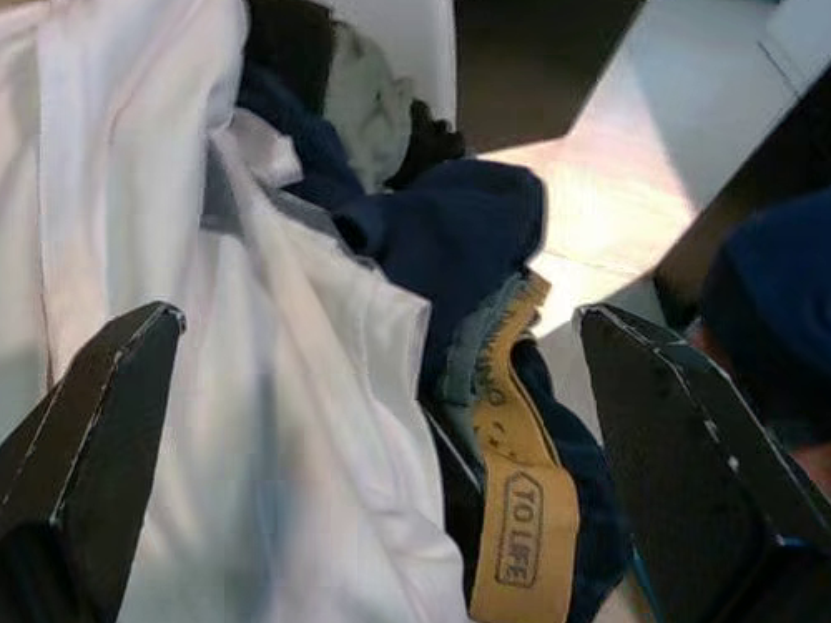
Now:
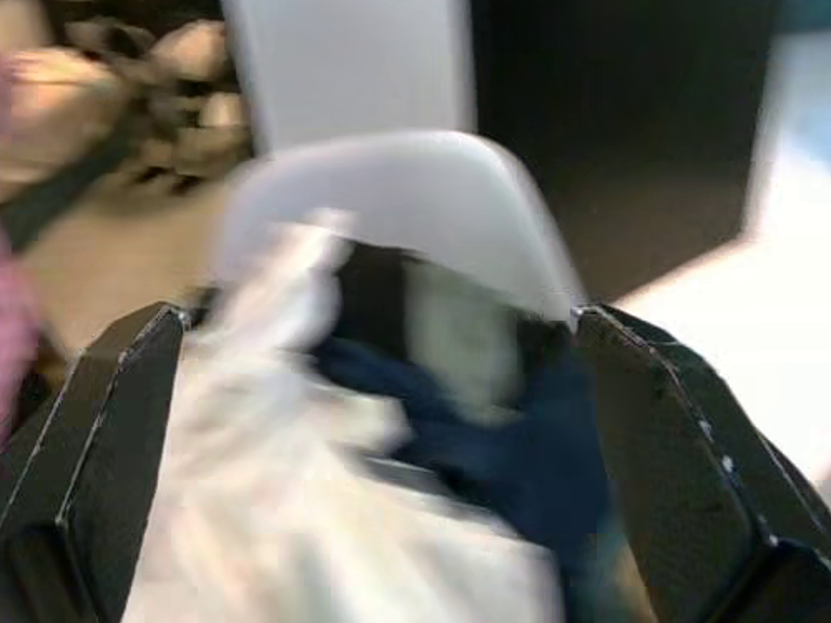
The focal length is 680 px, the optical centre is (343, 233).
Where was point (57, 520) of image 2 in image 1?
on the gripper
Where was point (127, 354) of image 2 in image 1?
on the gripper
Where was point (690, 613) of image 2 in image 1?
on the gripper
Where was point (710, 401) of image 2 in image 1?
on the gripper
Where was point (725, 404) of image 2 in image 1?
on the gripper
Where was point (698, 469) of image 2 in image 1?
on the gripper
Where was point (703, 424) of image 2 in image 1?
on the gripper
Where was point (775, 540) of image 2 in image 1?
on the gripper
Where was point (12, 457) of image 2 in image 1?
on the gripper
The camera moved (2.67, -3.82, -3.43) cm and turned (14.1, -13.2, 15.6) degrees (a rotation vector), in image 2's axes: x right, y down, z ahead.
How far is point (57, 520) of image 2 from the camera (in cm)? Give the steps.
Same point in image 1: it moves with the camera, so can't triangulate
Depth ≈ 6.6 cm
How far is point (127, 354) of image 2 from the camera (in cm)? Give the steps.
Same point in image 1: it moves with the camera, so can't triangulate
Depth ≈ 8.8 cm
